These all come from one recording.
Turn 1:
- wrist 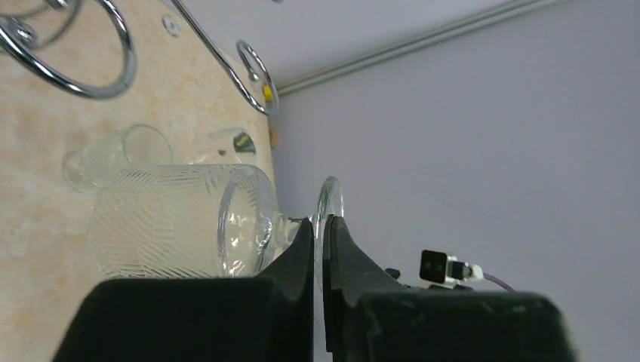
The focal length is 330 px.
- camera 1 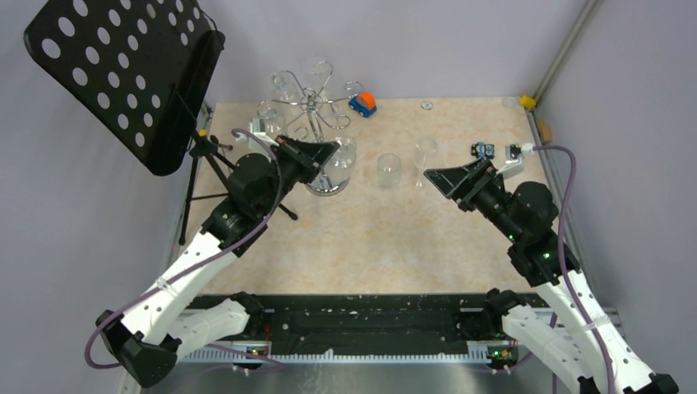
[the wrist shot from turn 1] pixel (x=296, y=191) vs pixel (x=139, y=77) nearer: pixel (x=139, y=77)
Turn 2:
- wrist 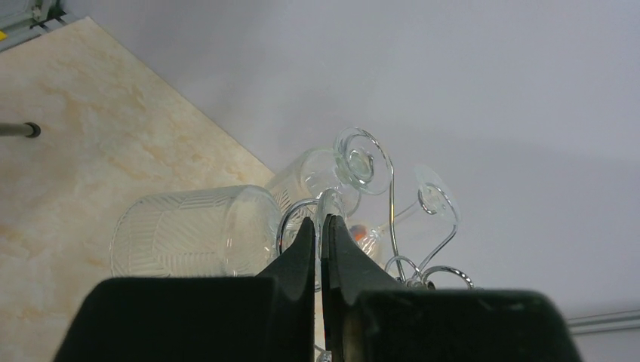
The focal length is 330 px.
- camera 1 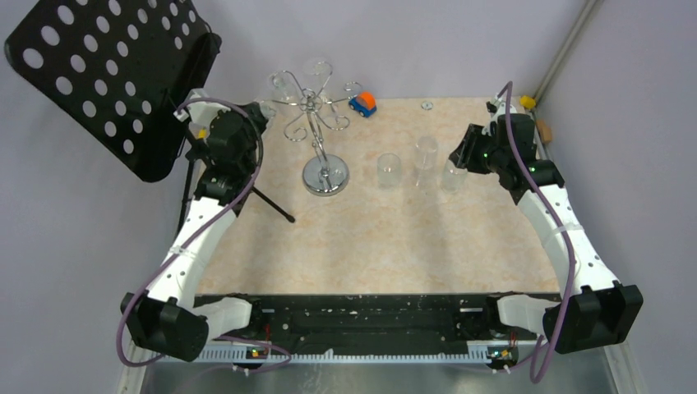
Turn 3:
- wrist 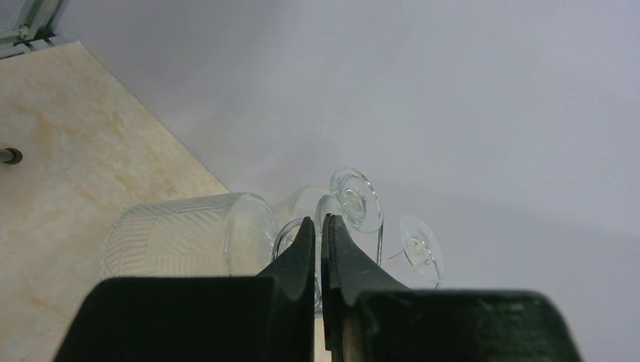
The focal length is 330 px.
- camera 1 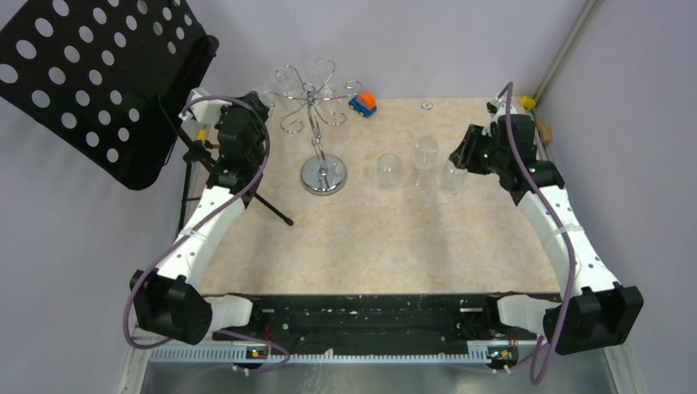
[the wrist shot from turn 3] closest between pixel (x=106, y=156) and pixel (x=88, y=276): pixel (x=88, y=276)
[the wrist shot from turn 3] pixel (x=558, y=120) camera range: 43.7 cm
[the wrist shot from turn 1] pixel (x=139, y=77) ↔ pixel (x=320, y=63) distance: 49.8 cm
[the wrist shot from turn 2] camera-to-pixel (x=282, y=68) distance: 50.9 cm
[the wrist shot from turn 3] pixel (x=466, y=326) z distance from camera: 3.1 cm
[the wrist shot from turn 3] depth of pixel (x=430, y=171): 51.7 cm
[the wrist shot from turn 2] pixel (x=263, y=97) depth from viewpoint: 55.0 cm
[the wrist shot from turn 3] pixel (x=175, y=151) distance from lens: 55.8 cm
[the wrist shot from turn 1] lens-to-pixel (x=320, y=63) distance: 90.4 cm
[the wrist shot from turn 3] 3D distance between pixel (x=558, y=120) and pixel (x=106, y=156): 63.0 cm
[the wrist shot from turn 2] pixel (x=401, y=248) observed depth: 74.5 cm
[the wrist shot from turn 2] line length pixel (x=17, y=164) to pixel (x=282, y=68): 35.5 cm
